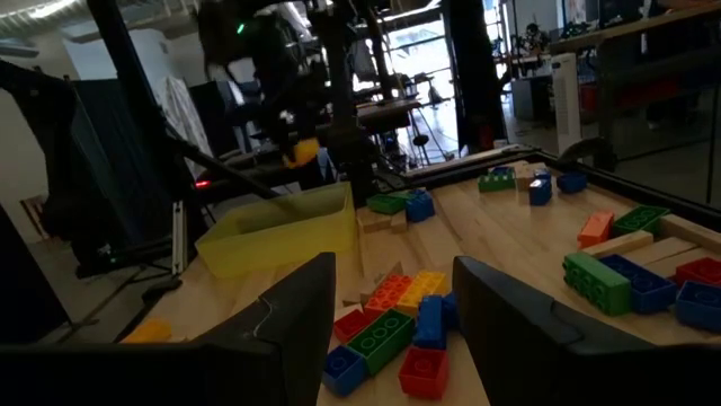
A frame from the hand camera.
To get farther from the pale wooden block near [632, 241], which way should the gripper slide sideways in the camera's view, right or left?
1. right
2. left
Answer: 2
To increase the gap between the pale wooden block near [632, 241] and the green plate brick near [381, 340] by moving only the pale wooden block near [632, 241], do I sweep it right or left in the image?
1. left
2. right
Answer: 2
